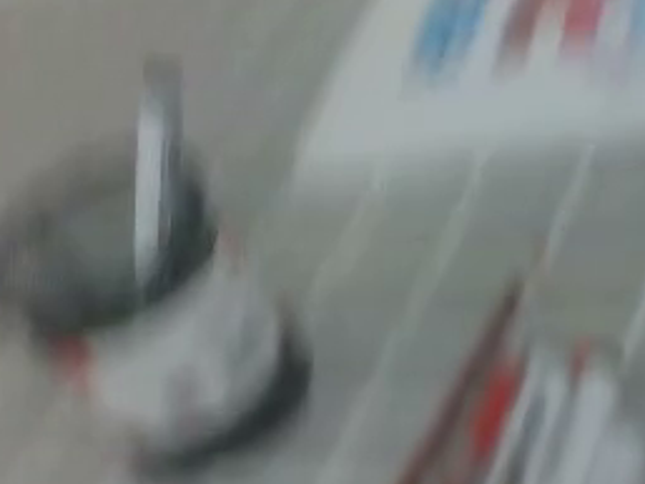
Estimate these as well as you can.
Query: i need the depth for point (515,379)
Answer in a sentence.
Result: The distance from the camera to point (515,379) is 20.5 inches.
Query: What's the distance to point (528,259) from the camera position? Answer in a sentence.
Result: The photo places point (528,259) at a depth of 22.8 inches.
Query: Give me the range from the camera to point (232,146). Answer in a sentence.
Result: Looking through the camera, point (232,146) is about 29.1 inches away.
